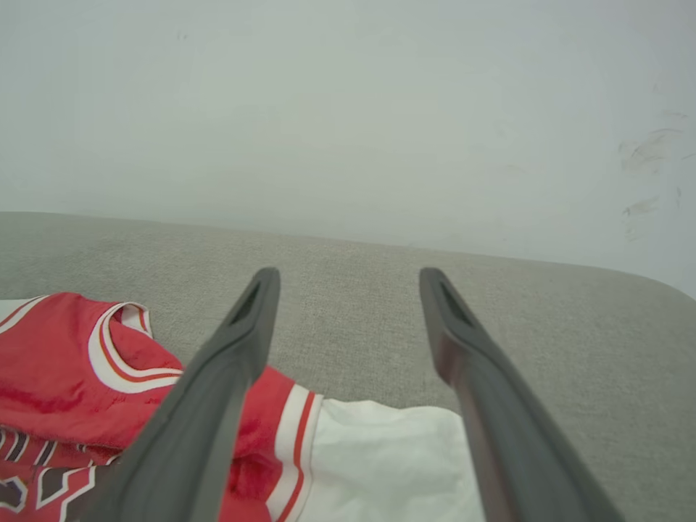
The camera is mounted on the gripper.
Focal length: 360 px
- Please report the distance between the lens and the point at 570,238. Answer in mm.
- 599 mm, roughly.
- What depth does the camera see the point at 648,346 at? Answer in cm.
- Estimated at 30.2 cm.
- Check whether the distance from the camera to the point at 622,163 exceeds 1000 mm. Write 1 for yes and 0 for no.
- 0
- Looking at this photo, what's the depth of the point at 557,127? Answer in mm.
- Roughly 524 mm.
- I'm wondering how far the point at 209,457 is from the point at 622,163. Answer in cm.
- 67.2 cm or so.
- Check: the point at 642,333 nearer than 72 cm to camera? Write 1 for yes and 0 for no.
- 1
